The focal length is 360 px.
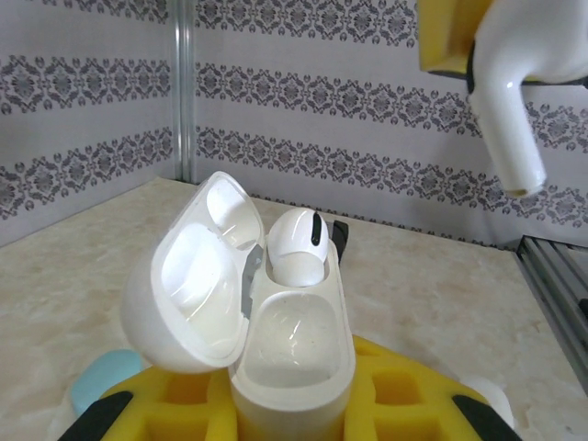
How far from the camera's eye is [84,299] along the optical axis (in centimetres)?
40.3

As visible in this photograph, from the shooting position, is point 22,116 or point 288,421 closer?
point 288,421

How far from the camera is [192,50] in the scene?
0.743m

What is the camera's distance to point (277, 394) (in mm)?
55

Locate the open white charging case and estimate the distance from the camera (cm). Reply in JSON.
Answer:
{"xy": [292, 354], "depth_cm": 6.2}

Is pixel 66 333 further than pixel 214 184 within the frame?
Yes

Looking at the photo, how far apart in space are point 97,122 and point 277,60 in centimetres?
34.9

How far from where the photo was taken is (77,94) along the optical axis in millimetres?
549

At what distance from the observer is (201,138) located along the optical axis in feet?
2.686

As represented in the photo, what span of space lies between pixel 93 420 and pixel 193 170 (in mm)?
835

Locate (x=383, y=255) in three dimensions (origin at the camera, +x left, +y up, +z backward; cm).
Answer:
(-14.9, -5.0, -56.5)

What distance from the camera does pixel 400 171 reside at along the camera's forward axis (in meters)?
0.711

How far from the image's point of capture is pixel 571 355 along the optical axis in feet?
1.313

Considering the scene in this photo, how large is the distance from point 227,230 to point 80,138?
0.597 metres

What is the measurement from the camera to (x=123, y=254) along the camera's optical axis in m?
0.493

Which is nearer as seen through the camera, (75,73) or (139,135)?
(75,73)

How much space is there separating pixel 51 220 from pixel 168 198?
19.6 centimetres

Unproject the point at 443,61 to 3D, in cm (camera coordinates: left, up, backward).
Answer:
(-3.0, 3.1, -6.9)
